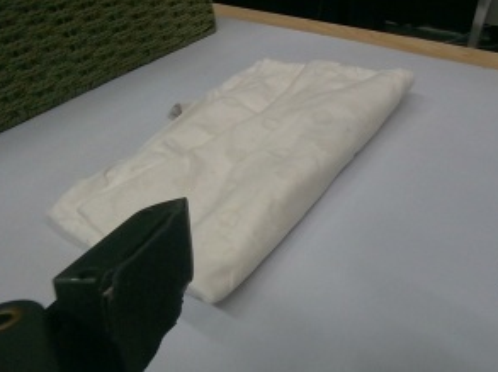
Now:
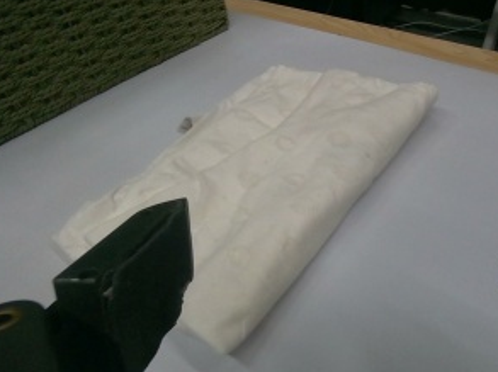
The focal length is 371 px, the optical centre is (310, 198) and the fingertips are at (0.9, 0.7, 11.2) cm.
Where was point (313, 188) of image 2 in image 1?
[297, 158]
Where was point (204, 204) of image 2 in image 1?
[194, 178]
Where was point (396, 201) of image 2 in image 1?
[378, 173]
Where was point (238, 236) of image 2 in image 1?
[226, 202]
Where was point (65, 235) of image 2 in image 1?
[58, 209]
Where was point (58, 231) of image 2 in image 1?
[52, 206]
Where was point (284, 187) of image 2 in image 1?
[270, 159]
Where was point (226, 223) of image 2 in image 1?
[215, 193]
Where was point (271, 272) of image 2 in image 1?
[257, 230]
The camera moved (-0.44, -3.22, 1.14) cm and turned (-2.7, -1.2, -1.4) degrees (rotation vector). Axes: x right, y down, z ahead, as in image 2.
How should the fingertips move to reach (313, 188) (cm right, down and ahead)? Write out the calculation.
Same point in image 1: (297, 158)
Lens distortion: small
Without the rotation = (297, 158) rotated by (2.7, 1.2, 1.4) degrees = (306, 140)
Disparity in y = 140 - 188 = -48 px
Pixels from centre = 140 - 198 = -58 px
Depth = (focal length * move down - pixels from centre * move ahead) / disparity = (371 * (-3.22) - (-58) * 1.14) / (-48) = (-1194.62 - (-66.12)) / (-48) = -1128.5 / (-48) = 23.5 cm
Right of the camera = (x - centre x) * depth / focal length = (313 - 310) * 23.5 / 371 = 0.2 cm
Down from the camera = (y - centre y) * depth / focal length = (188 - 198) * 23.5 / 371 = -0.6 cm
From the fingertips = (right, down, depth) - fingertips = (0.2, -0.6, 23.5) - (0.9, 0.7, 11.2) = (-0.7, -1.3, 12.3) cm
Would closing now pinch that exact spot? no
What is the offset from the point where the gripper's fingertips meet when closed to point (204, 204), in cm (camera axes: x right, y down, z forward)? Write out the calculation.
Same point in image 1: (194, 178)
Lens distortion: small
Without the rotation = (194, 178) rotated by (2.7, 1.2, 1.4) degrees = (203, 158)
Disparity in y = 158 - 204 = -46 px
Pixels from centre = 158 - 198 = -40 px
Depth = (focal length * move down - pixels from centre * move ahead) / disparity = (371 * (-3.22) - (-40) * 1.14) / (-46) = (-1194.62 - (-45.6)) / (-46) = -1149.02 / (-46) = 25.0 cm
Right of the camera = (x - centre x) * depth / focal length = (204 - 310) * 25.0 / 371 = -7.1 cm
Down from the camera = (y - centre y) * depth / focal length = (204 - 198) * 25.0 / 371 = 0.4 cm
From the fingertips = (right, down, depth) - fingertips = (-7.1, 0.4, 25.0) - (0.9, 0.7, 11.2) = (-8.0, -0.3, 13.8) cm
Would closing now pinch that exact spot? no
